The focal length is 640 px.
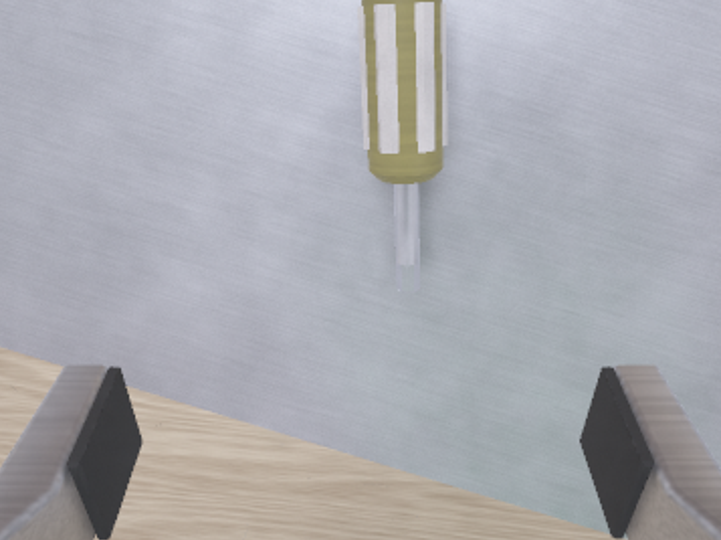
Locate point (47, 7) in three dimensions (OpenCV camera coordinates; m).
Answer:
(-0.102, -0.086, 0.206)

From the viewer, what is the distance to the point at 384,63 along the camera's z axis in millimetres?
178

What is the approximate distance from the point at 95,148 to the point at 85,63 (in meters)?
0.028

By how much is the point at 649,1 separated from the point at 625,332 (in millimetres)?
109

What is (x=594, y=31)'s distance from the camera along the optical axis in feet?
0.627

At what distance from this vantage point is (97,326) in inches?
9.72

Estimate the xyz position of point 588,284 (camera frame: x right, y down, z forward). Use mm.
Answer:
(78, 5, 220)

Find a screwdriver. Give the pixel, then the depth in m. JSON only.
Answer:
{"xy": [404, 104], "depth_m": 0.181}

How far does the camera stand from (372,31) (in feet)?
0.585

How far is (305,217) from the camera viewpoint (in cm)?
22.2

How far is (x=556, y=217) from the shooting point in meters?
0.213

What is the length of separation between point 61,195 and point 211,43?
0.258 feet

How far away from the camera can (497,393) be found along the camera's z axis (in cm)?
23.8

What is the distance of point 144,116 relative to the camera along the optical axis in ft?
0.708
